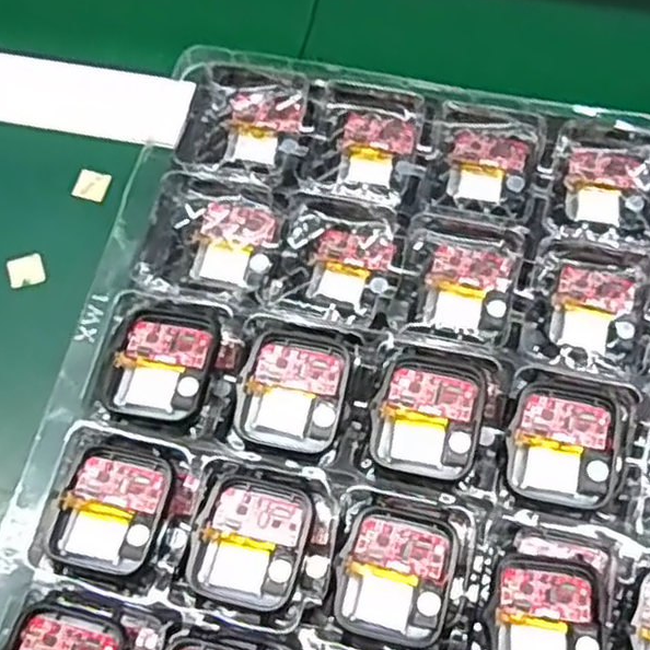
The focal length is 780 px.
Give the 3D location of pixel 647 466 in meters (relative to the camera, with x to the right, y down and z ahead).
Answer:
(0.114, 0.050, 0.261)

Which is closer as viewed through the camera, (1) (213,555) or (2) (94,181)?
(1) (213,555)

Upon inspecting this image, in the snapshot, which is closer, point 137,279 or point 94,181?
point 137,279

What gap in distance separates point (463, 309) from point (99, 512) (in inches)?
6.12

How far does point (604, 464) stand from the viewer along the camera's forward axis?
255 millimetres

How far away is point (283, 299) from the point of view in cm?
30.4

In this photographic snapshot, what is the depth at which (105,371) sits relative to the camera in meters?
0.29

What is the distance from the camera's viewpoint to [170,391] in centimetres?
28.7

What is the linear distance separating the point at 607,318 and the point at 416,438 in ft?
0.30

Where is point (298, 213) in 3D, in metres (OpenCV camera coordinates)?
(-0.010, -0.043, 0.319)

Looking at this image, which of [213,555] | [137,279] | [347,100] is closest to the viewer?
[213,555]

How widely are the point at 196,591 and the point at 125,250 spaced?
0.13 metres

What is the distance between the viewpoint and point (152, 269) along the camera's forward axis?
0.32m

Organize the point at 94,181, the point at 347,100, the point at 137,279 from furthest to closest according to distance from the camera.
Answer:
1. the point at 94,181
2. the point at 347,100
3. the point at 137,279

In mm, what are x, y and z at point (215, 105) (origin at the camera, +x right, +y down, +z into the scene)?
(-45, -91, 346)

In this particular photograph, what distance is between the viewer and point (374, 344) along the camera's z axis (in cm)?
28.9

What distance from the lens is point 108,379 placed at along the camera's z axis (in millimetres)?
290

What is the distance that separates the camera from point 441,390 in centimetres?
27.5

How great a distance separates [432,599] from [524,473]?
0.179ft

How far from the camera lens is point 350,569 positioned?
251mm

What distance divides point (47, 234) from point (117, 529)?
0.19 meters
